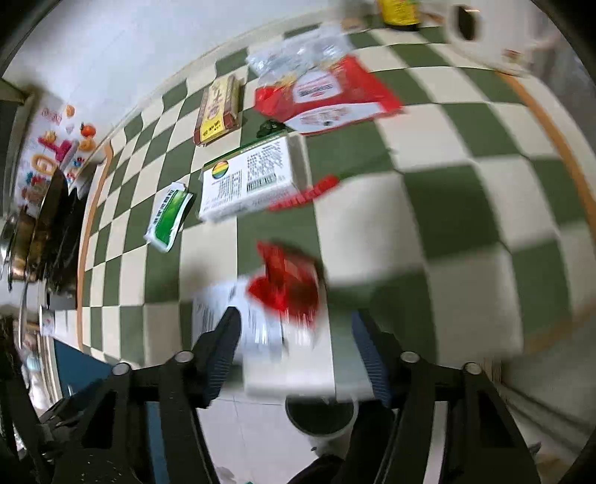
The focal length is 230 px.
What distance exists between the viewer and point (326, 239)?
16.3 cm

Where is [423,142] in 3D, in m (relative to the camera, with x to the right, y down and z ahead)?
(0.106, -0.092, 0.154)

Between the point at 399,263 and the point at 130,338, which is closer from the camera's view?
the point at 399,263

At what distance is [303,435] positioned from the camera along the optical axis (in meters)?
0.811

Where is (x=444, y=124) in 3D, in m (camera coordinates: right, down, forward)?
(0.134, -0.116, 0.151)

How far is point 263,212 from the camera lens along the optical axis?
0.189 meters

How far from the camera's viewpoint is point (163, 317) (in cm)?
20.4

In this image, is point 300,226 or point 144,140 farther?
point 144,140

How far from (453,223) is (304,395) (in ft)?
0.527

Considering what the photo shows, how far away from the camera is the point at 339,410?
2.336ft

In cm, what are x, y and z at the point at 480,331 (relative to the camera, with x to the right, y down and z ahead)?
(12.2, 5.2, 10.8)

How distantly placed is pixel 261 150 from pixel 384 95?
0.134 m

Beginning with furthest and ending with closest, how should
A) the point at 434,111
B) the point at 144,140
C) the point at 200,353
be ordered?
the point at 144,140 → the point at 434,111 → the point at 200,353

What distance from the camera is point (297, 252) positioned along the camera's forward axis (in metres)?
0.168

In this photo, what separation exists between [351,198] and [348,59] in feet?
0.657

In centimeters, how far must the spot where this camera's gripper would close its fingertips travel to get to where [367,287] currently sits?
5.0

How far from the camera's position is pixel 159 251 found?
230 mm

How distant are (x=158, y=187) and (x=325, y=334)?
28.3 centimetres

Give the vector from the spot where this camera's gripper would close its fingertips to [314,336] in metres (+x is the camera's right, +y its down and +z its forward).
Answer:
(0.012, 0.020, 0.019)

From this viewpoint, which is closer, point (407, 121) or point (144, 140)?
point (407, 121)

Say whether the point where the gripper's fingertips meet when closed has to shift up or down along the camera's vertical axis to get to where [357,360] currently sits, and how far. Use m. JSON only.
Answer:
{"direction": "down", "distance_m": 0.035}

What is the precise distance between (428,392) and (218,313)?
0.166 metres

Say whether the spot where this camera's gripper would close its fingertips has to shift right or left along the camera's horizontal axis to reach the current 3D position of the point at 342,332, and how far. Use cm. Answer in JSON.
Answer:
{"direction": "right", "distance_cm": 2.9}

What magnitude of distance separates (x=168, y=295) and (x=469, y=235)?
0.894 ft

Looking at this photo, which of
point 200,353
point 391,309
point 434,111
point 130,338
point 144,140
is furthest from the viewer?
point 144,140

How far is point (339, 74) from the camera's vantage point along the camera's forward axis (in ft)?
0.649

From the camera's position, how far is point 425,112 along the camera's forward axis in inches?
6.30
